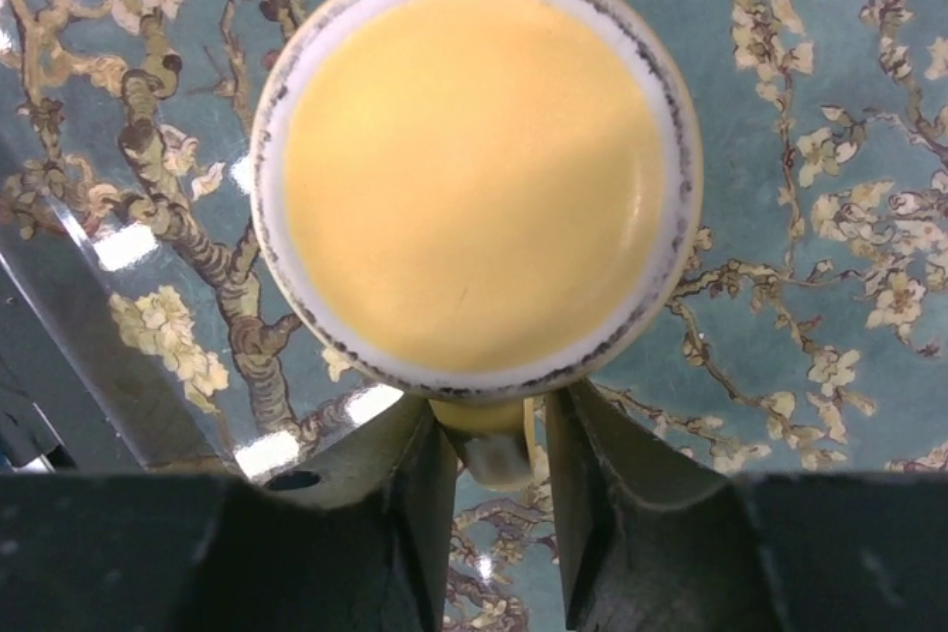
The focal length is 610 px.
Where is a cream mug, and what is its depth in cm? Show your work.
Location: (476, 153)
Edges: (289, 41), (651, 318)
Apparent span = sqrt((651 - 289)**2 + (318 - 41)**2) = 456 px
Actual span ~ 5.7 cm
Depth = focal length * actual span / apparent span = 610 * 5.7 / 456 = 7.6 cm
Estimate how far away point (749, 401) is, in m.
0.19
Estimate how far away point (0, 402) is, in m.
0.20
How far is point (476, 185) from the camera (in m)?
0.07
